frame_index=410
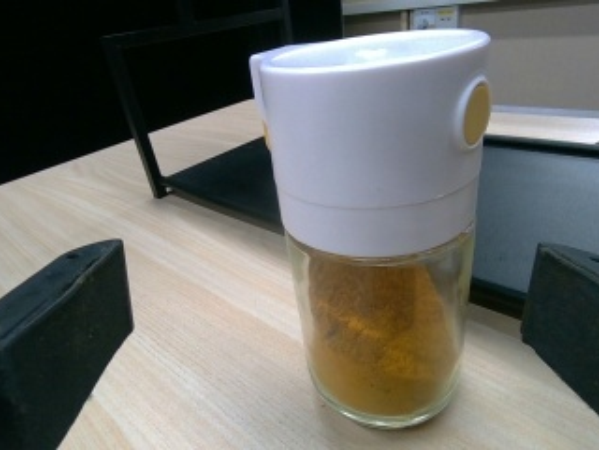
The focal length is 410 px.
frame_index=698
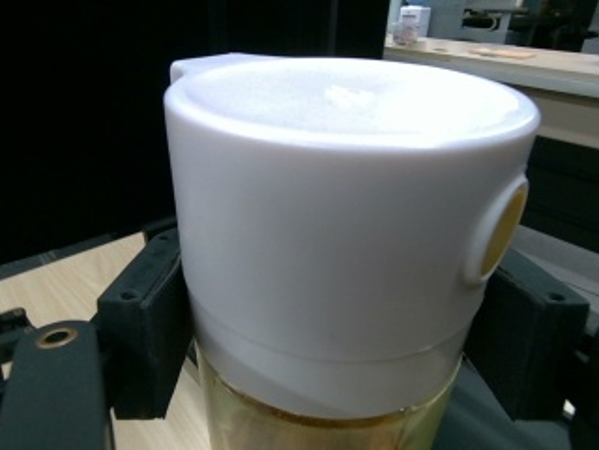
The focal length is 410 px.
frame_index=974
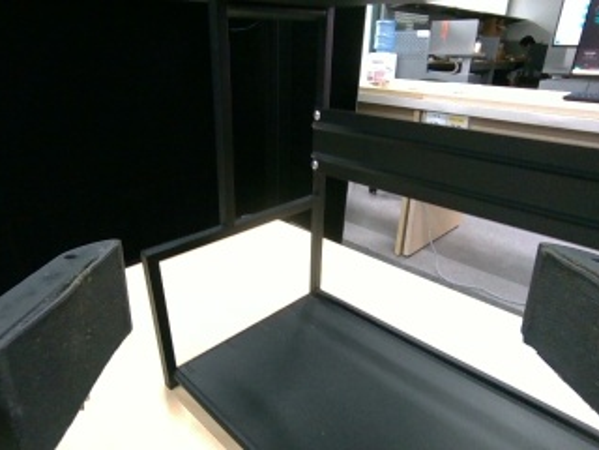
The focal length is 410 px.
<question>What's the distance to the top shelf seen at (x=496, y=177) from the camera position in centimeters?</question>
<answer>28.9 cm</answer>
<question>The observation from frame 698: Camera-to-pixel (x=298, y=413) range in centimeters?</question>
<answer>6.1 cm</answer>
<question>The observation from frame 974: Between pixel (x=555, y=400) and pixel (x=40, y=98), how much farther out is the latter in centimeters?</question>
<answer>70.8 cm</answer>
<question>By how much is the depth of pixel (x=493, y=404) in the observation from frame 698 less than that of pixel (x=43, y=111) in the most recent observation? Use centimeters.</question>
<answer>73.1 cm</answer>
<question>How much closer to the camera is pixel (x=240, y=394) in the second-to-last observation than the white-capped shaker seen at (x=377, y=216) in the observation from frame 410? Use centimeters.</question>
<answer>3.8 cm</answer>
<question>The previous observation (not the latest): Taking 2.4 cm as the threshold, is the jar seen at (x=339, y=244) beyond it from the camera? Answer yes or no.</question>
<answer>yes</answer>
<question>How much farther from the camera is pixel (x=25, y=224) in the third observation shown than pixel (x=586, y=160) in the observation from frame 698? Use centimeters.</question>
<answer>83.2 cm</answer>
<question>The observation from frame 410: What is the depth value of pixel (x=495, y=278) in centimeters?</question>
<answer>20.7 cm</answer>
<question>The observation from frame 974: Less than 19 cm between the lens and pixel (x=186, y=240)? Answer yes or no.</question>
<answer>no</answer>
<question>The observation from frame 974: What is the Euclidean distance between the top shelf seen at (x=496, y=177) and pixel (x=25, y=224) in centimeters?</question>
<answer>122.6 cm</answer>
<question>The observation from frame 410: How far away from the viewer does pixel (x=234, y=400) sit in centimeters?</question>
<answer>17.0 cm</answer>
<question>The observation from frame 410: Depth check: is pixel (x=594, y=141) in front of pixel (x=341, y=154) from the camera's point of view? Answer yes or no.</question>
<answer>no</answer>
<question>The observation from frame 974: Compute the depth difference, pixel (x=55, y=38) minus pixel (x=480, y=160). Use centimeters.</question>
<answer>76.7 cm</answer>
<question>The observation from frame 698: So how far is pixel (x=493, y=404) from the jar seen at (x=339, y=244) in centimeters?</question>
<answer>37.1 cm</answer>
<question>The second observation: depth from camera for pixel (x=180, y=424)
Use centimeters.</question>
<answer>32.5 cm</answer>
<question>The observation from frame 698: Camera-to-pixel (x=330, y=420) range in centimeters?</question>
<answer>6.2 cm</answer>
